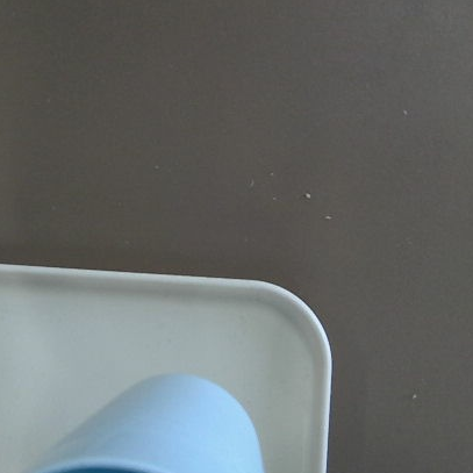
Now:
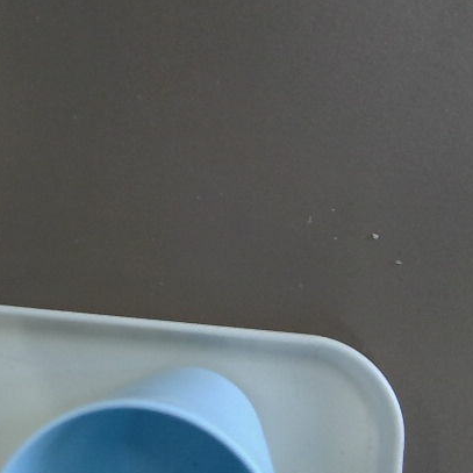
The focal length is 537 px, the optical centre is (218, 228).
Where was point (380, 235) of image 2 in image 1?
[312, 194]
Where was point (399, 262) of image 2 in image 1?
[328, 217]
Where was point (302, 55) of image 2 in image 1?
[243, 40]
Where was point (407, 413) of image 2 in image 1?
[337, 346]
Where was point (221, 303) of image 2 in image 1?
[178, 258]
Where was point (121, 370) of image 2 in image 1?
[95, 317]
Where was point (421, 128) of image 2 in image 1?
[345, 101]
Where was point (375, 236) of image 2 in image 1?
[308, 196]
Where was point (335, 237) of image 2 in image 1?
[274, 198]
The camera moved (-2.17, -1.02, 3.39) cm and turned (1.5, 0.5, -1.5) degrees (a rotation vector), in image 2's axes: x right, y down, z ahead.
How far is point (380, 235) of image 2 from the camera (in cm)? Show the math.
Same point in image 1: (312, 194)
Lens distortion: small
Without the rotation = (312, 194) rotated by (-1.5, -0.5, 1.5) degrees = (308, 211)
Parallax in x = 308 - 380 = -72 px
Pixels from centre = 308 - 218 = 90 px
Depth = (focal length × move right - pixels from centre × move ahead) / parallax = (537 × (-2.17) - 90 × 3.39) / (-72) = (-1165.29 - 305.1) / (-72) = -1470.39 / (-72) = 20.4 cm
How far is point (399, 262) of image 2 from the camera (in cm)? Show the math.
Same point in image 1: (328, 217)
Lens distortion: small
Without the rotation = (328, 217) rotated by (-1.5, -0.5, 1.5) degrees = (323, 234)
Parallax in x = 323 - 399 = -76 px
Pixels from centre = 323 - 218 = 105 px
Depth = (focal length × move right - pixels from centre × move ahead) / parallax = (537 × (-2.17) - 105 × 3.39) / (-76) = (-1165.29 - 355.95) / (-76) = -1521.24 / (-76) = 20.0 cm
